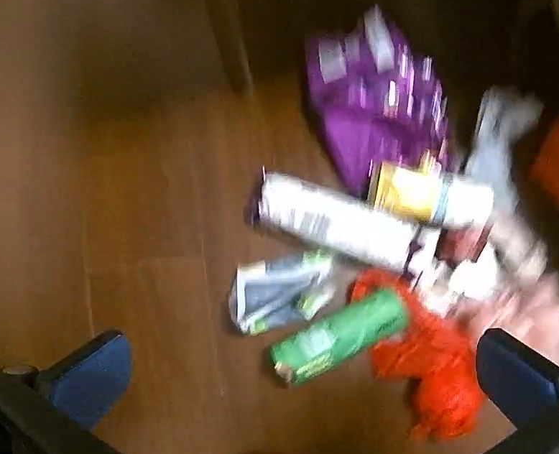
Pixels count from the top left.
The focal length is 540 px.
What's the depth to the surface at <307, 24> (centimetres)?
Approximately 62.2 centimetres.
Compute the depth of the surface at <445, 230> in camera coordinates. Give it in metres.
Roughly 0.565 metres.
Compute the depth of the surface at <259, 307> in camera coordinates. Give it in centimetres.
55.5 centimetres from the camera.
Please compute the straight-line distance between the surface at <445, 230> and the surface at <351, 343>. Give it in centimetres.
My estimate is 16.2 centimetres.
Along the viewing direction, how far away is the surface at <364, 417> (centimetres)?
The surface at <364, 417> sits about 55.5 centimetres away.
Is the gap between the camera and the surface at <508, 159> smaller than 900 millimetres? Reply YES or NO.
YES
